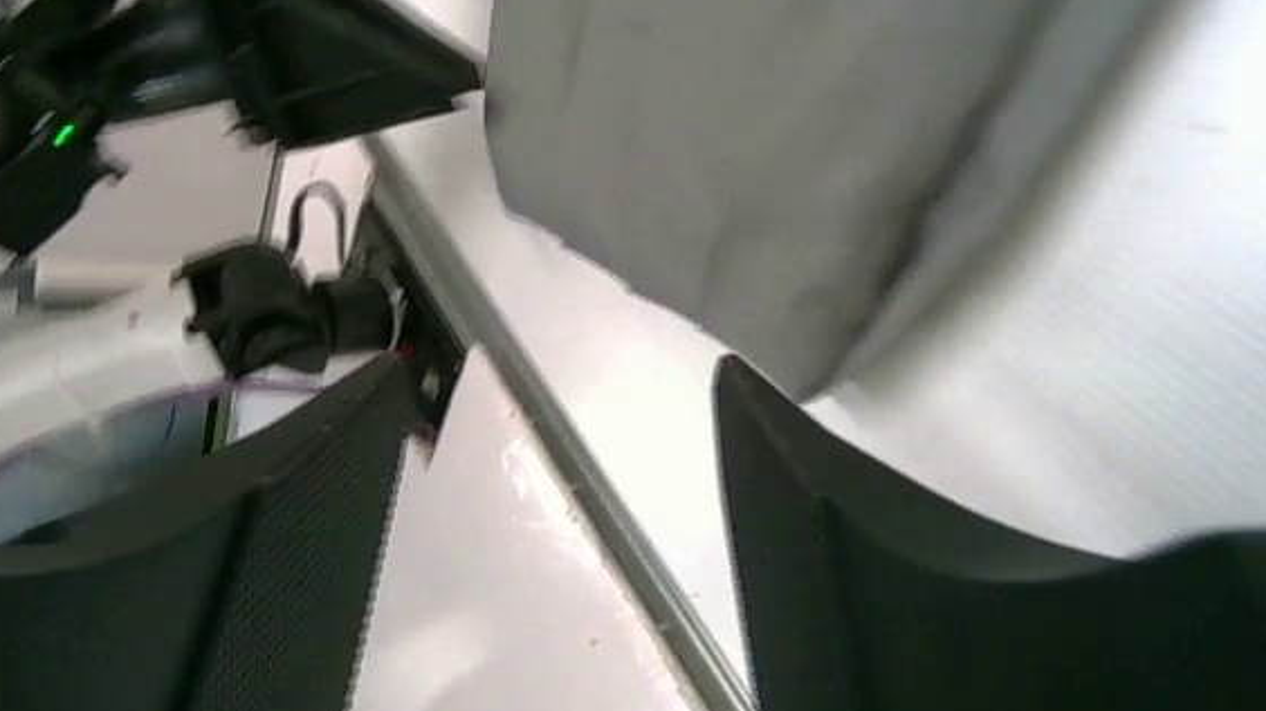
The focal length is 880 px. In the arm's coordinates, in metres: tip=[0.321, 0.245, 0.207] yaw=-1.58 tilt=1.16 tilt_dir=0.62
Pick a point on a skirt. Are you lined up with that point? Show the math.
Skirt: pixel (842, 37)
Spot straight below the gripper: (1095, 312)
Gap right in the image ≈ -0.058 m
Gap up in the image ≈ 0.085 m
Image right, in the arm's axes = (cos(yaw), sin(yaw)) = (cos(-1.58), sin(-1.58)) = (-0.009, -1.000)
Image up, in the arm's axes = (-sin(yaw), cos(yaw)) = (1.000, -0.009)
Move = gap right · image right + gap up · image up = -0.058 · (-0.009, -1.000) + 0.085 · (1.000, -0.009) = (0.086, 0.057) m
Goal = tip + move = (0.321, 0.245) + (0.086, 0.057) = (0.407, 0.302) m
Length of the move = √(0.086² + 0.057²) = 0.103 m
Lined up (within 0.02 m)? 0.103 ≥ 0.02, so no
